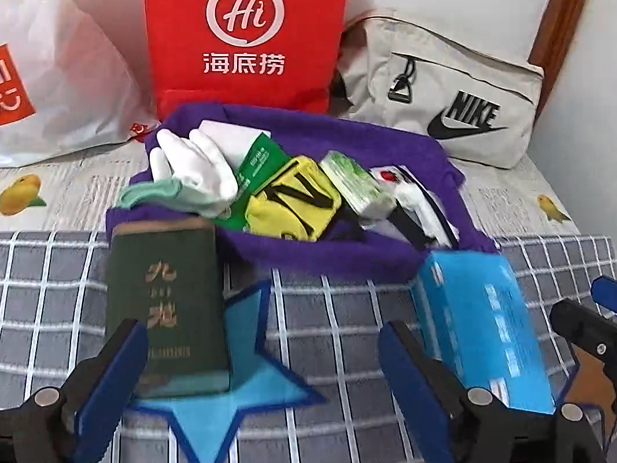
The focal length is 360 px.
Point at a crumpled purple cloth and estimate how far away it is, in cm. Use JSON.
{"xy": [327, 257], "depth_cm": 29.4}
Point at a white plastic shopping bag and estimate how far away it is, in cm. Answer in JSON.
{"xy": [21, 31], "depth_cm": 23.7}
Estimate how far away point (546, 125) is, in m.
0.558
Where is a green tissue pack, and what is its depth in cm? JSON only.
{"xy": [353, 182], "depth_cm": 33.4}
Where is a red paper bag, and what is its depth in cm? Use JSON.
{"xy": [246, 19], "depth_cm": 34.6}
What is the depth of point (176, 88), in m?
0.414
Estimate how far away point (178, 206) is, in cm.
27.2
